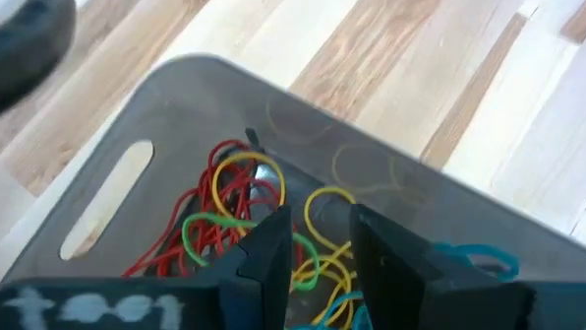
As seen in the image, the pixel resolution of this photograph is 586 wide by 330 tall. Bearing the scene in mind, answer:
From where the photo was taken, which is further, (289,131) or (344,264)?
(289,131)

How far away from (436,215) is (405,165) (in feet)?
0.108

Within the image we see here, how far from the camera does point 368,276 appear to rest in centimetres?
8.8

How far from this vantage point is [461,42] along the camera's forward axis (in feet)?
0.670

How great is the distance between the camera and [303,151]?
0.641ft

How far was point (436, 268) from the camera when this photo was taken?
64mm

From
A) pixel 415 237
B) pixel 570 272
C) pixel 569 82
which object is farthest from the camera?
pixel 569 82

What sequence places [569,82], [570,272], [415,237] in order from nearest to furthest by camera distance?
[415,237], [570,272], [569,82]

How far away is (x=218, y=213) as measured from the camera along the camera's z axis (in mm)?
183

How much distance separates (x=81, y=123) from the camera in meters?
0.211

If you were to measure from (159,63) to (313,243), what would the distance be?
157 mm

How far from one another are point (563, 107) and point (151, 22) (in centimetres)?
27.5

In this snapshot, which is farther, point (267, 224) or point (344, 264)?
point (344, 264)

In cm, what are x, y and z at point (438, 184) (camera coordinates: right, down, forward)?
(8.5, 1.2, 18.5)

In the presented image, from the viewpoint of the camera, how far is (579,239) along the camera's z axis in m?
0.174

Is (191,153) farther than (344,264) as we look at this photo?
Yes

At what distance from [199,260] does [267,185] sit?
5.6cm

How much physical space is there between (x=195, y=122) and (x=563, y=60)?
0.776ft

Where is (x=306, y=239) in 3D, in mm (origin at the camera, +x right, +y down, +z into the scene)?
(7, 42, 178)

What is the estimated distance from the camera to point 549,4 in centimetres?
20.5

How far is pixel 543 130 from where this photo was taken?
189 mm

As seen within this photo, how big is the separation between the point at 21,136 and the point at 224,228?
0.157 m

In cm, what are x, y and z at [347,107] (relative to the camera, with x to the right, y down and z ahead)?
(3.4, -3.6, 20.0)
